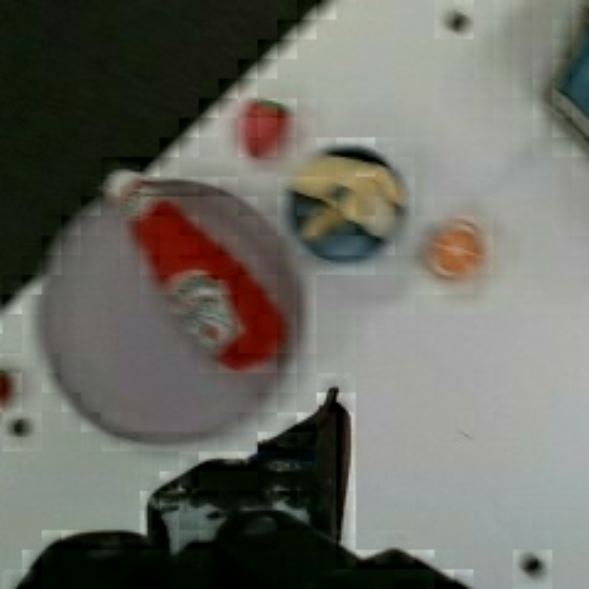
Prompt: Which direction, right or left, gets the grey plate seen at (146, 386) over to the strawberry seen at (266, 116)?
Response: right

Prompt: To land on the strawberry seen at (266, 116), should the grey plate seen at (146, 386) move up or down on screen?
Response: up

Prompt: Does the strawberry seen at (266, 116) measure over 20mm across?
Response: yes

